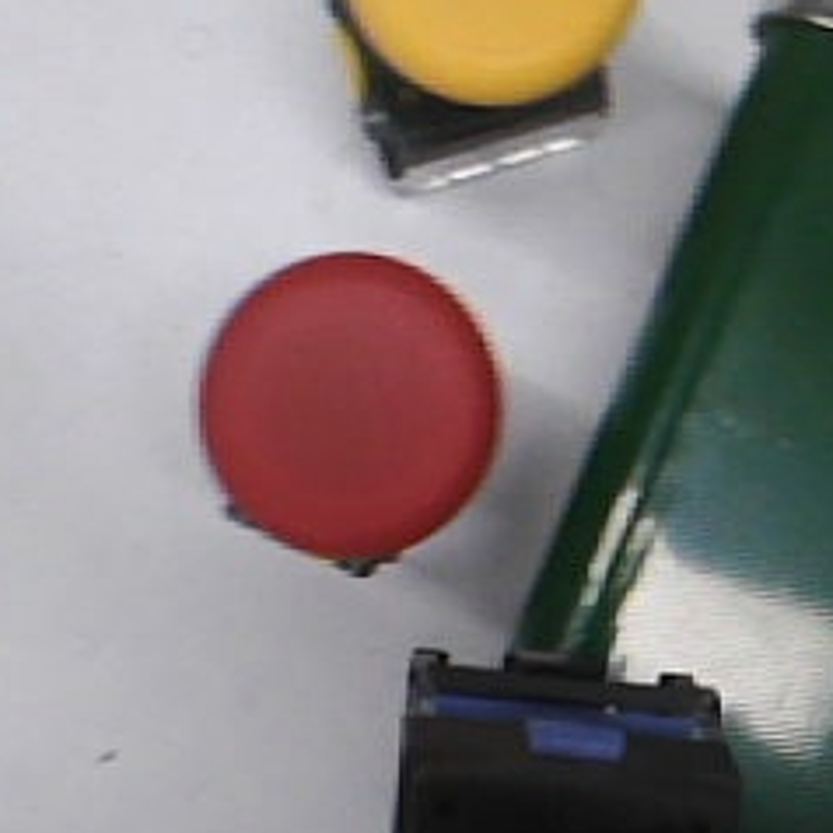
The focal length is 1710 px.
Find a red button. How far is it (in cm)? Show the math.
Location: (348, 386)
Edge pixels: (282, 270), (417, 540)
Size in pixels = sqrt((417 - 282)^2 + (540 - 270)^2) = 302 px
True size ≈ 3.7 cm
Distance = focal length * true size / size in pixels = 1710 * 3.7 / 302 = 21.0 cm
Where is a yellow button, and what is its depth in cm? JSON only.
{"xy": [488, 1], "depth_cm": 21.3}
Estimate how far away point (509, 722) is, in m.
0.161
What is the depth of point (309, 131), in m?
0.284
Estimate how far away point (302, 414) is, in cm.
21.4
